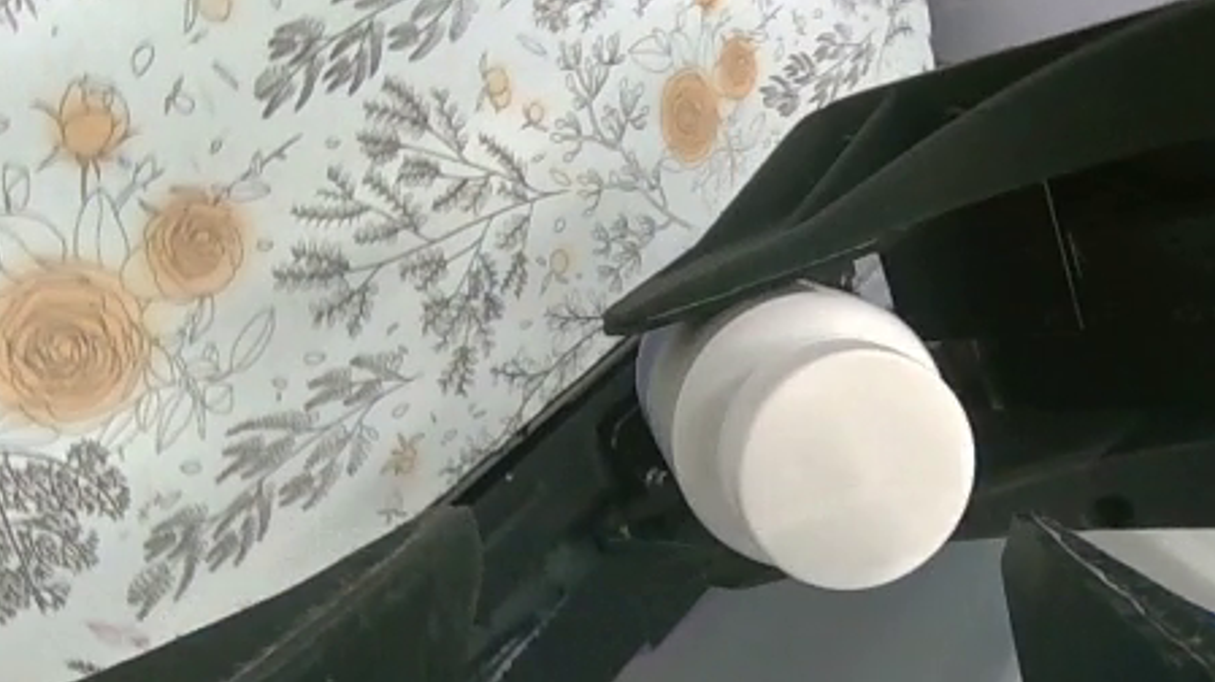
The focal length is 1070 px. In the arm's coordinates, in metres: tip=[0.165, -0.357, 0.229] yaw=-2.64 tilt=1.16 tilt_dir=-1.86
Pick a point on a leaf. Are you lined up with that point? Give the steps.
Leaf: at (28, 244)
Where the gripper would land if lowered vertically: (29, 403)
Offset right in the picture: about 0.003 m
Offset up in the picture: about 0.038 m
Picture right, in the arm's axes = (cos(yaw), sin(yaw)) = (cos(-2.64), sin(-2.64)) = (-0.877, -0.481)
Picture up, in the arm's axes = (-sin(yaw), cos(yaw)) = (0.481, -0.877)
Move = offset right * picture right + offset up * picture up = 0.003 * (-0.877, -0.481) + 0.038 * (0.481, -0.877) = (0.016, -0.035) m
Goal = tip + move = (0.165, -0.357) + (0.016, -0.035) = (0.181, -0.392) m
Length of the move = sqrt(0.016^2 + (-0.035)^2) = 0.038 m
Lined up (within 0.02 m)? 0.038 >= 0.02, so no
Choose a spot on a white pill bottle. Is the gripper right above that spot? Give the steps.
White pill bottle: at (810, 428)
Where the gripper would land if lowered vertically: (29, 403)
Offset right in the picture: about 0.018 m
Offset up in the picture: about 0.013 m (measured in the arm's xy plane; from this camera angle, the point appears below the landing spot)
Picture right, in the arm's axes = (cos(yaw), sin(yaw)) = (cos(-2.64), sin(-2.64)) = (-0.877, -0.481)
Picture up, in the arm's axes = (-sin(yaw), cos(yaw)) = (0.481, -0.877)
Move = offset right * picture right + offset up * picture up = 0.018 * (-0.877, -0.481) + 0.013 * (0.481, -0.877) = (-0.010, -0.020) m
Goal = tip + move = (0.165, -0.357) + (-0.010, -0.020) = (0.155, -0.377) m
Length of the move = sqrt((-0.010)^2 + (-0.020)^2) = 0.022 m
Lined up (within 0.02 m)? 0.022 >= 0.02, so no
